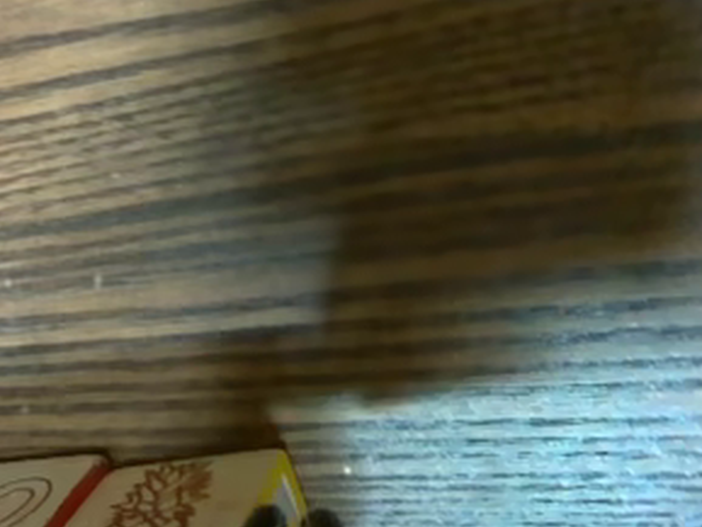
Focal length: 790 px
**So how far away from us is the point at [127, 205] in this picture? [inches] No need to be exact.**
4 inches

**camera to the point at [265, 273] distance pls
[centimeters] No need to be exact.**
11 centimeters

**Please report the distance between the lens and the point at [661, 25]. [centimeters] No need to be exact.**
9 centimeters

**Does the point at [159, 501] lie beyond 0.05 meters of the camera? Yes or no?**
Yes

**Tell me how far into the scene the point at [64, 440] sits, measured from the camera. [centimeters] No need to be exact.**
12 centimeters

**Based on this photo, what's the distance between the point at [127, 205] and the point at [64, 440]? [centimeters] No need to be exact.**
4 centimeters

